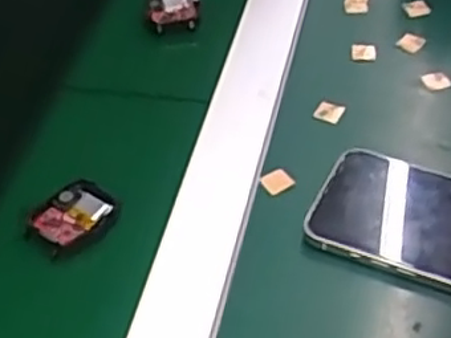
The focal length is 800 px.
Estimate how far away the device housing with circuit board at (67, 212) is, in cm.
43.4
